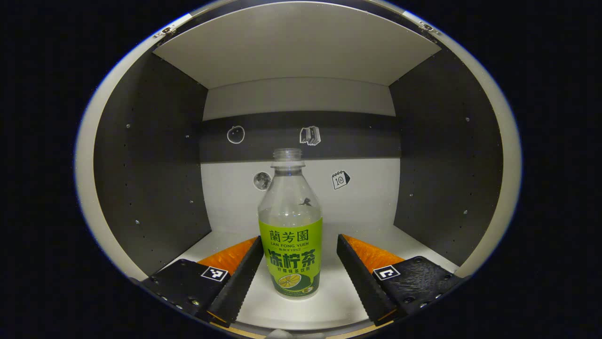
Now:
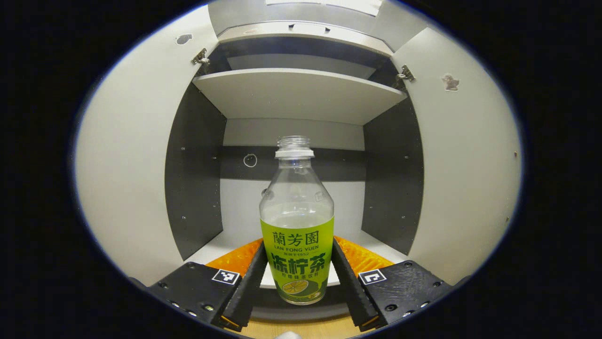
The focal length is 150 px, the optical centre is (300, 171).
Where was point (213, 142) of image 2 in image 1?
[189, 119]
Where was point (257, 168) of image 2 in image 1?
[246, 145]
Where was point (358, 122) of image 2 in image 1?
[382, 82]
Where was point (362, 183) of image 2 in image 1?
[396, 161]
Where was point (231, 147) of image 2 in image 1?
[212, 121]
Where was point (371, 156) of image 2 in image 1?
[407, 123]
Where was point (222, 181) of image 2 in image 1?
[202, 166]
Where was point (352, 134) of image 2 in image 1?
[377, 95]
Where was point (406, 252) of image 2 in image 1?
[456, 262]
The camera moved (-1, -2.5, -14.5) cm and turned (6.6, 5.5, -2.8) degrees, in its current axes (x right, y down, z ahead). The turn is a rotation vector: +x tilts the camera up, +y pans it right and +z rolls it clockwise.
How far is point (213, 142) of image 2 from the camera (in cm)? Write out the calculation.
In image 1: (189, 119)
Lens distortion: too large to triangulate
Estimated depth ≈ 36.5 cm
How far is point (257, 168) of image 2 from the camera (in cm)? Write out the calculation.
In image 1: (246, 145)
Lens distortion: small
With the camera's turn undone = (246, 145) rotated by (-6.6, -5.5, 2.8) degrees = (231, 159)
Disparity in x = 231 - 257 = -26 px
Pixels from centre = 231 - 300 = -69 px
Depth = (focal length · move right - pixels from centre · move ahead) / disparity = (150 · (-1) - (-69) · (-14.5)) / (-26) = (-150 - 1000.5) / (-26) = -1150.5 / (-26) = 44.2 cm
